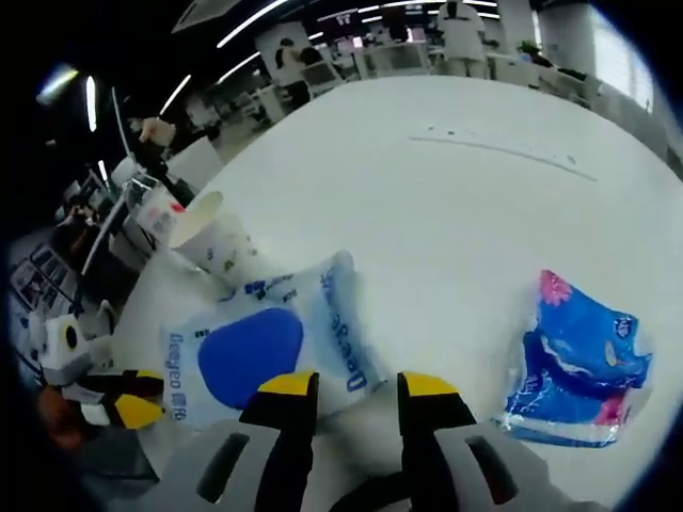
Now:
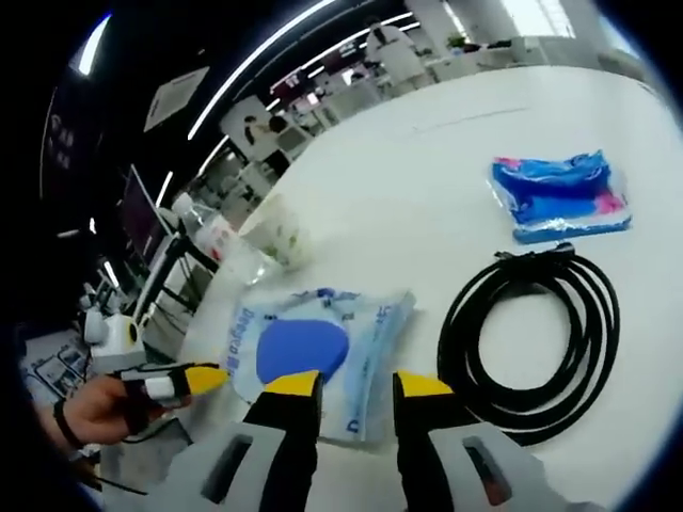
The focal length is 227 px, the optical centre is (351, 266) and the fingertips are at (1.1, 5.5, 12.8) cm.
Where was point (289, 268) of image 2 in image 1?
[226, 284]
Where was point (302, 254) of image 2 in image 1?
[241, 277]
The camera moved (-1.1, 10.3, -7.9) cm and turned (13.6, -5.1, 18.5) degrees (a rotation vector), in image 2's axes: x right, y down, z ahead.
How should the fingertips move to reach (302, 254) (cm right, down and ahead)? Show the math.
Match in image 1: (241, 277)
Lens distortion: small
Without the rotation = (241, 277) rotated by (-13.6, 5.1, -18.5) degrees = (277, 363)
Shift in y = 363 - 254 = 109 px
Pixels from centre = 363 - 266 = 97 px
Depth = (focal length × move down - pixels from centre × move ahead) / shift = (227 × 10.3 - 97 × (-7.9)) / 109 = (2338.1 - (-766.3)) / 109 = 3104.4 / 109 = 28.5 cm
Right of the camera = (x - centre x) × depth / focal length = (302 - 351) × 28.5 / 227 = -6.2 cm
Down from the camera = (y - centre y) × depth / focal length = (254 - 266) × 28.5 / 227 = -1.5 cm
From the fingertips = (right, down, depth) - fingertips = (-6.2, -1.5, 28.5) - (1.1, 5.5, 12.8) = (-7.3, -7.0, 15.7) cm
Would the fingertips close on that exact spot? no
